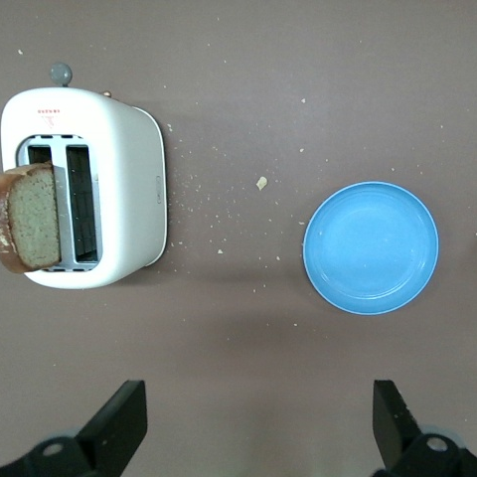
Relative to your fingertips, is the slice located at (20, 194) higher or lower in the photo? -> Higher.
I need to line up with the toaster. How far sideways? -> 18.6 centimetres to the left.
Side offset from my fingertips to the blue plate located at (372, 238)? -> 14.0 centimetres to the right.
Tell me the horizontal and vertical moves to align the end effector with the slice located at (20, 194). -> 24.3 centimetres to the left, 9.1 centimetres up.
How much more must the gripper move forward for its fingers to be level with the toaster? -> 25.7 centimetres.
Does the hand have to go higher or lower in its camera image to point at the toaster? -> Up.
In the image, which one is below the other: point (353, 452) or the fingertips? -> Point (353, 452).
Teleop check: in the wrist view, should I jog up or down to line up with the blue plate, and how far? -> 3.3 centimetres up.
